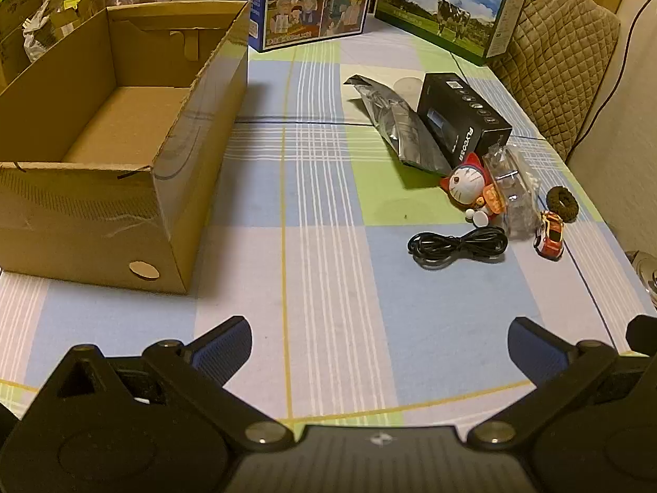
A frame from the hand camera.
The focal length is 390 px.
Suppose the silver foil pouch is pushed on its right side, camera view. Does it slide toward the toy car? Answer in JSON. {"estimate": "no"}
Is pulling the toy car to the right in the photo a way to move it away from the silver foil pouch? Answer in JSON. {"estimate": "yes"}
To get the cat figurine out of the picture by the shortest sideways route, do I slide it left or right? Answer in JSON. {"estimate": "right"}
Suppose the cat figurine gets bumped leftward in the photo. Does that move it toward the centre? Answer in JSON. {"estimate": "yes"}
